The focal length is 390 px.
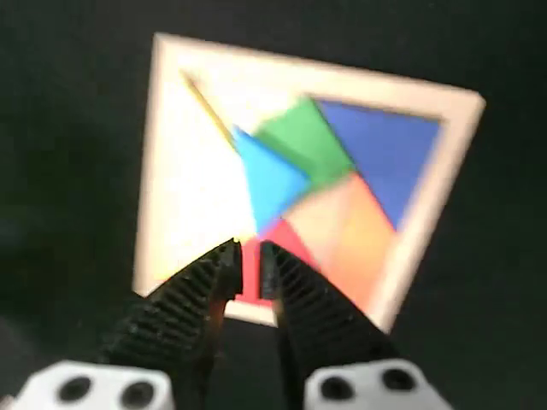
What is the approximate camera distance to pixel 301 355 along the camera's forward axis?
85mm

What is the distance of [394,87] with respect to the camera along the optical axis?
5.99 inches

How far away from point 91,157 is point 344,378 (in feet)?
0.487

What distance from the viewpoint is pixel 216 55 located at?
15.3 cm

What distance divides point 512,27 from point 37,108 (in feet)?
0.636

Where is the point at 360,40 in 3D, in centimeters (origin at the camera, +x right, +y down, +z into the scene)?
(3.5, -6.0, 14.9)

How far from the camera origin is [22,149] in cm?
17.7

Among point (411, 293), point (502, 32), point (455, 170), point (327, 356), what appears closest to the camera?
point (327, 356)

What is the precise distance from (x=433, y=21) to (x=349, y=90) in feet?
0.126

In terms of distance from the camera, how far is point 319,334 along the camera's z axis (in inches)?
3.58

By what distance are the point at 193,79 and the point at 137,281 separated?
4.23 inches

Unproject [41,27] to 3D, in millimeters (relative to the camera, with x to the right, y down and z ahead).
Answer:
(-91, -68, 156)

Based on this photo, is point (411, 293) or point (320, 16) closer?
point (320, 16)

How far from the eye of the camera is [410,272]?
0.187m

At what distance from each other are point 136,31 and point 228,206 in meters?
0.082

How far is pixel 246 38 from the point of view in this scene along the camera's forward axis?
0.497 ft

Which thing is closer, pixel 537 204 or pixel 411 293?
pixel 537 204

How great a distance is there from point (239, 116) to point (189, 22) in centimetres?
4.0

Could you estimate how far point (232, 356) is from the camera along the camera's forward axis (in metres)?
0.218

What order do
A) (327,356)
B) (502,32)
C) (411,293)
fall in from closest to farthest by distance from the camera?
(327,356) < (502,32) < (411,293)

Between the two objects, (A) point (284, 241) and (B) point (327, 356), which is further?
(A) point (284, 241)

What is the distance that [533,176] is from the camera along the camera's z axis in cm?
16.5

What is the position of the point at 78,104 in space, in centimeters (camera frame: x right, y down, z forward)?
(-8.2, -4.0, 16.7)
